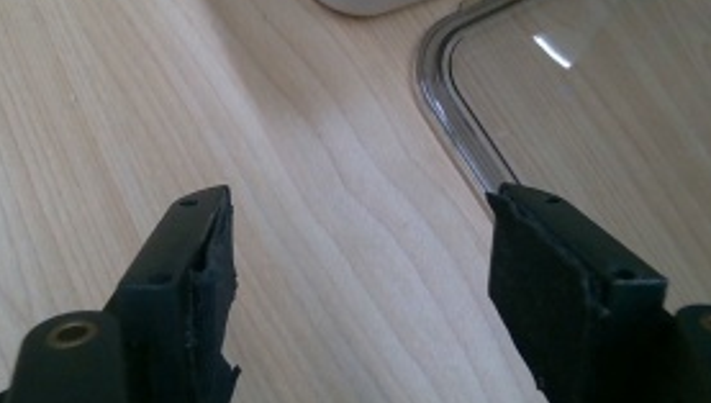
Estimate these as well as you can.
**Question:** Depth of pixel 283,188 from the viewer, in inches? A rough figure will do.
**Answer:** approx. 7 inches

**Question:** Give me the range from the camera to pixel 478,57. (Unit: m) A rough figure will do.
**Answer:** approx. 0.22 meters

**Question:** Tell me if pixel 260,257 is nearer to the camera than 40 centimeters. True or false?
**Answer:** true

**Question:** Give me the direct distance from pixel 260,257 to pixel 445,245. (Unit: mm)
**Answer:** approx. 65 millimeters

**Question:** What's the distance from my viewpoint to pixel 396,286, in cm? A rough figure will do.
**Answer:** approx. 19 centimeters

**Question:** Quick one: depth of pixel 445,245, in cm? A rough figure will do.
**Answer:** approx. 20 centimeters

